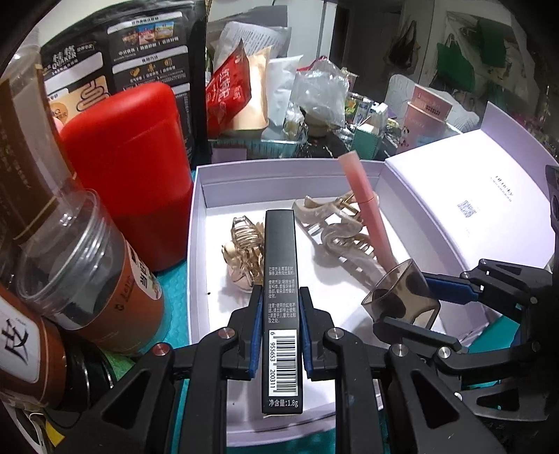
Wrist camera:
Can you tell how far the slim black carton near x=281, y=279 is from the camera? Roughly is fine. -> 11cm.
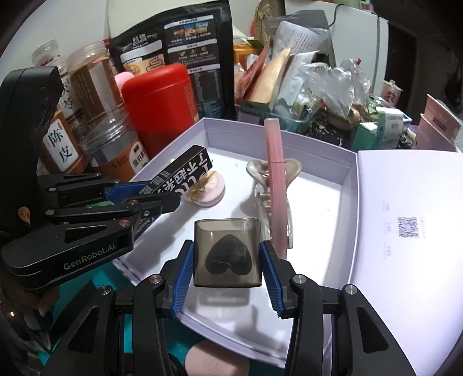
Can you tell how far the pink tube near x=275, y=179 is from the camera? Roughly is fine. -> 14cm.
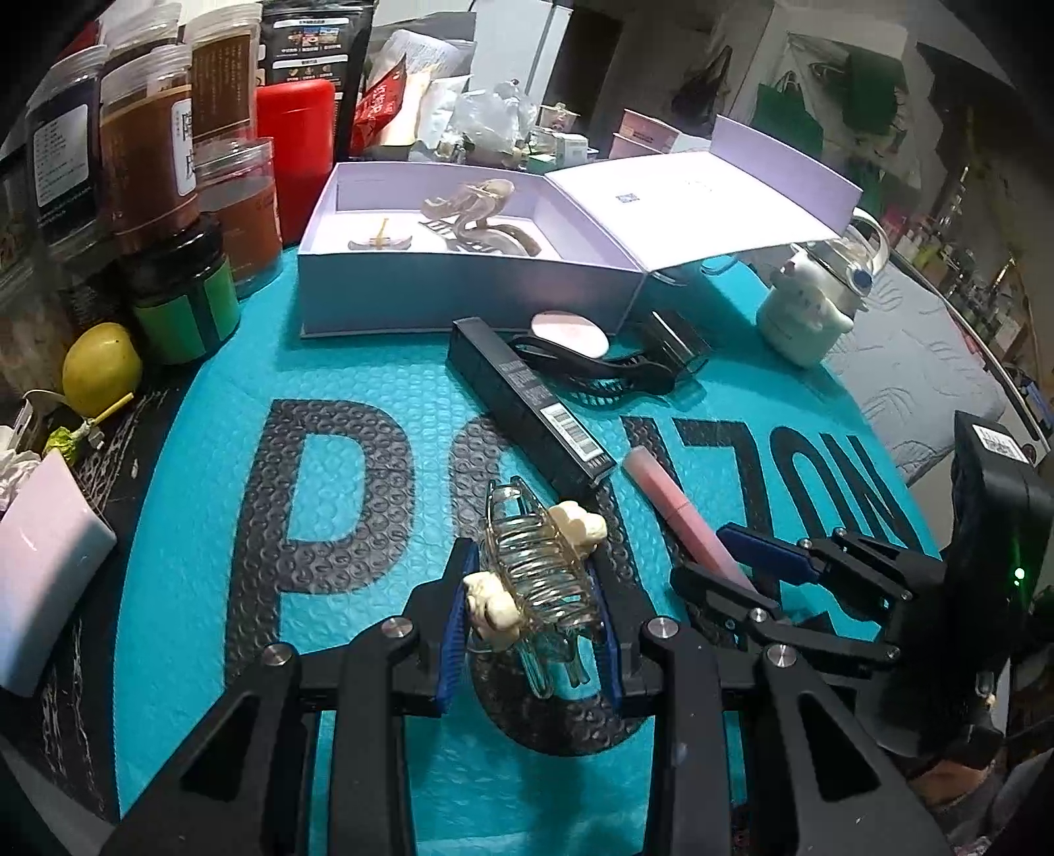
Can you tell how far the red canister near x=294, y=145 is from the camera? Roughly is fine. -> 22cm.
